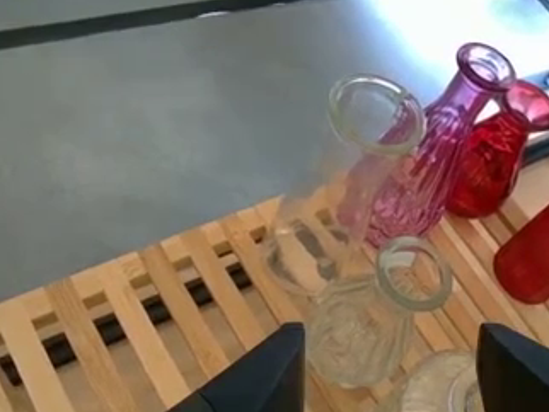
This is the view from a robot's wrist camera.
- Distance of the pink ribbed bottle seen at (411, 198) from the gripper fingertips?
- 25.6 cm.
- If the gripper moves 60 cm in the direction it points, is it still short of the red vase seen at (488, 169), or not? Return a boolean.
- False
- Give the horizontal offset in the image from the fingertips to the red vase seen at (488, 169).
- Right by 9.5 cm.
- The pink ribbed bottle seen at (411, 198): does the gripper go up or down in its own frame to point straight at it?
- Down.
